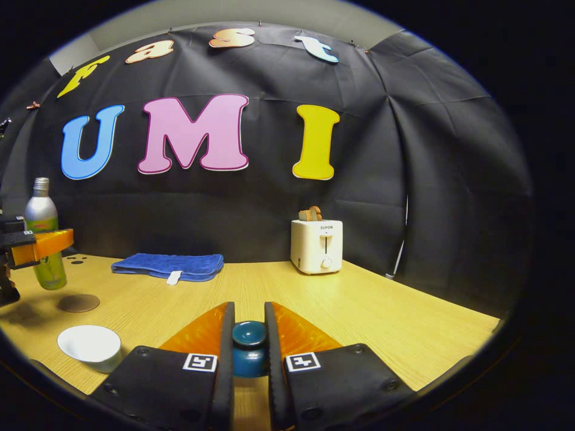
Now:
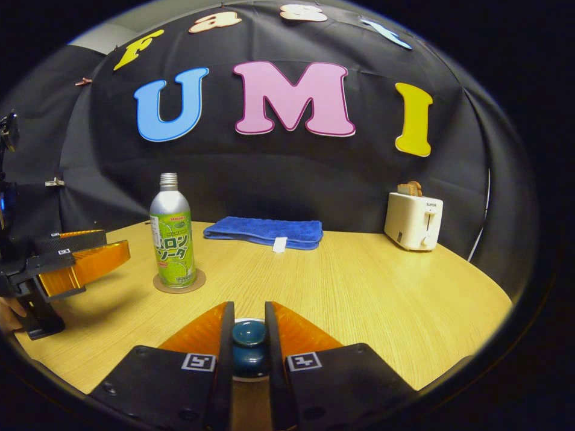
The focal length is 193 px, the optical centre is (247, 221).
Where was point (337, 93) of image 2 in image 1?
[233, 126]
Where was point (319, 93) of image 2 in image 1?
[216, 128]
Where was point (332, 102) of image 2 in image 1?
[227, 136]
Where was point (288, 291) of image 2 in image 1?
[165, 318]
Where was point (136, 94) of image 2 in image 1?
[65, 128]
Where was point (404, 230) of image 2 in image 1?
[301, 256]
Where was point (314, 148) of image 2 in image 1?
[211, 184]
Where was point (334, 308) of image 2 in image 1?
hidden
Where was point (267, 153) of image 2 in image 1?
[167, 191]
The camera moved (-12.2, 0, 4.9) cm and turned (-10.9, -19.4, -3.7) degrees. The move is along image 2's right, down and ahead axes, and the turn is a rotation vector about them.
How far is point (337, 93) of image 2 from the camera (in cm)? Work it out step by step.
In image 1: (233, 126)
Lens distortion: too large to triangulate
Depth ≈ 43.7 cm
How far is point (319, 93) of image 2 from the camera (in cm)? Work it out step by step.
In image 1: (216, 128)
Lens distortion: too large to triangulate
Depth ≈ 45.5 cm
